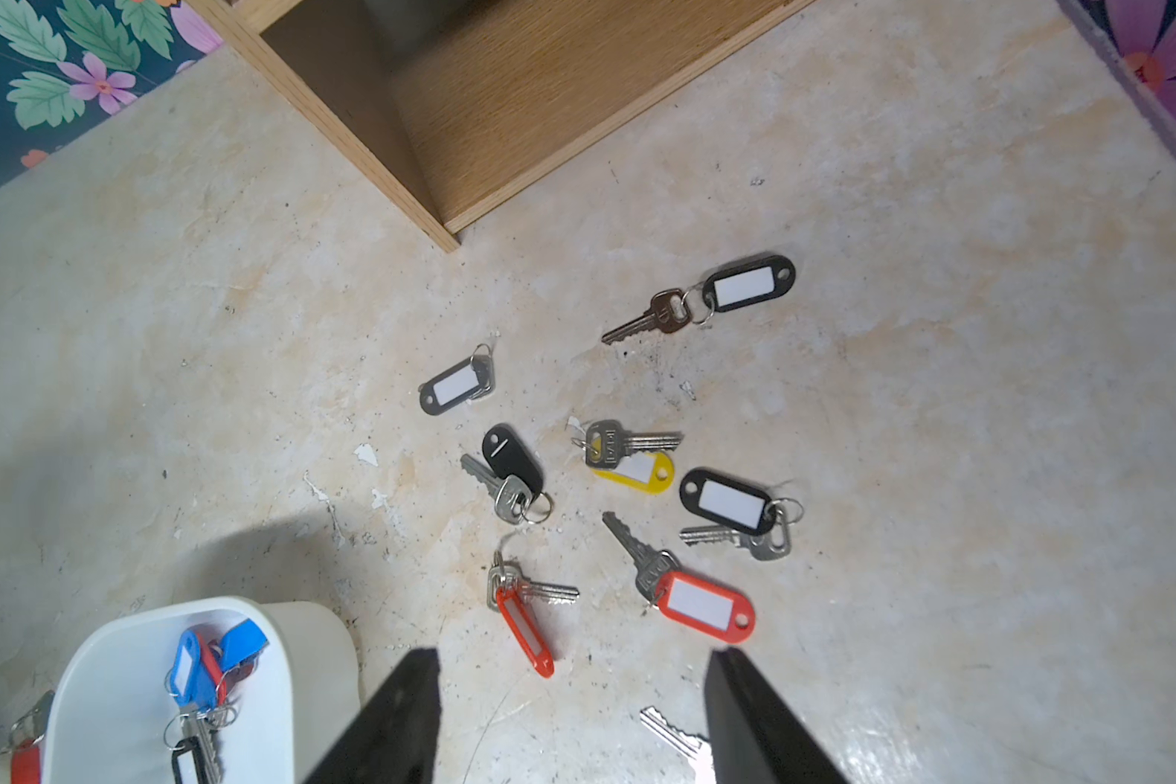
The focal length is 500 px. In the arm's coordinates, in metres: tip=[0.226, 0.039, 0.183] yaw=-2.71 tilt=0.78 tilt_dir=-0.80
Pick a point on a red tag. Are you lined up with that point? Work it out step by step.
Red tag: pixel (711, 608)
Spot straight below the gripper: (667, 588)
Error right in the picture: about 0.021 m
Error up in the picture: about -0.009 m
Picture right, in the arm's axes = (cos(yaw), sin(yaw)) = (cos(-2.71), sin(-2.71)) = (-0.908, -0.418)
Picture up, in the arm's axes = (-sin(yaw), cos(yaw)) = (0.418, -0.908)
Move = error right * picture right + error up * picture up = 0.021 * (-0.908, -0.418) + (-0.009) * (0.418, -0.908) = (-0.023, -0.001) m
Target = tip + move = (0.226, 0.039) + (-0.023, -0.001) = (0.203, 0.038) m
Length of the move = sqrt((-0.023)^2 + (-0.001)^2) = 0.023 m
Lined up (within 0.02 m)? 0.023 >= 0.02, so no
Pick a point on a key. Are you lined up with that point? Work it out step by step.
Key: pixel (612, 441)
Spot straight below the gripper: (667, 588)
Error right in the picture: about -0.026 m
Error up in the picture: about 0.072 m
Picture right, in the arm's axes = (cos(yaw), sin(yaw)) = (cos(-2.71), sin(-2.71)) = (-0.908, -0.418)
Picture up, in the arm's axes = (-sin(yaw), cos(yaw)) = (0.418, -0.908)
Move = error right * picture right + error up * picture up = -0.026 * (-0.908, -0.418) + 0.072 * (0.418, -0.908) = (0.054, -0.055) m
Target = tip + move = (0.226, 0.039) + (0.054, -0.055) = (0.280, -0.016) m
Length of the move = sqrt(0.054^2 + (-0.055)^2) = 0.077 m
Lined up (within 0.02 m)? 0.077 >= 0.02, so no
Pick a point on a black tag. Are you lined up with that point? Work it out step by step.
Black tag: pixel (508, 456)
Spot straight below the gripper: (667, 588)
Error right in the picture: about -0.089 m
Error up in the picture: about 0.065 m
Picture right, in the arm's axes = (cos(yaw), sin(yaw)) = (cos(-2.71), sin(-2.71)) = (-0.908, -0.418)
Picture up, in the arm's axes = (-sin(yaw), cos(yaw)) = (0.418, -0.908)
Move = error right * picture right + error up * picture up = -0.089 * (-0.908, -0.418) + 0.065 * (0.418, -0.908) = (0.108, -0.022) m
Target = tip + move = (0.226, 0.039) + (0.108, -0.022) = (0.334, 0.017) m
Length of the move = sqrt(0.108^2 + (-0.022)^2) = 0.110 m
Lined up (within 0.02 m)? 0.110 >= 0.02, so no
